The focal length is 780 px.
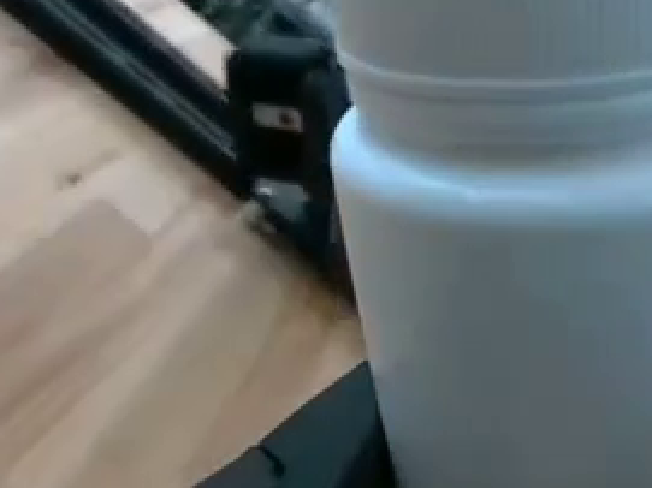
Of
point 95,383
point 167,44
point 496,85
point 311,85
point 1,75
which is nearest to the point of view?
point 496,85

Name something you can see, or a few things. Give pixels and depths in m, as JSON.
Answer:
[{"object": "white pill bottle", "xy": [552, 253], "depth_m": 0.055}]

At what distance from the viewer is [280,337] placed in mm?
459

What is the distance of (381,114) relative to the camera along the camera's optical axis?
6.1cm

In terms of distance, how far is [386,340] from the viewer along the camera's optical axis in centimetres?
6.9

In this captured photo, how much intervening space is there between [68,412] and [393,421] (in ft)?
0.969

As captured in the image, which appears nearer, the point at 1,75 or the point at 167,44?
the point at 1,75

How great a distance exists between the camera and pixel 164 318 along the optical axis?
1.369 ft

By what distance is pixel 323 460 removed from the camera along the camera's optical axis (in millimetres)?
74

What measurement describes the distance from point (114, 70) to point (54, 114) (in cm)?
6.3

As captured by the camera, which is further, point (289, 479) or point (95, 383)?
point (95, 383)

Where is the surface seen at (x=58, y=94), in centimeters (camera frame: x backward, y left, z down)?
(-49.6, 15.0, -8.6)

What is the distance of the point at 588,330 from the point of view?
5.8 cm

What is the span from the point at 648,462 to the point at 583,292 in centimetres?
1.9

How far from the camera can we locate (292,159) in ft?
1.149

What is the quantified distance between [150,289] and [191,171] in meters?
0.120

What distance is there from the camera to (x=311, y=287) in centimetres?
51.3

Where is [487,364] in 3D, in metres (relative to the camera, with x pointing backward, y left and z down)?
(-0.062, -0.013, 0.010)
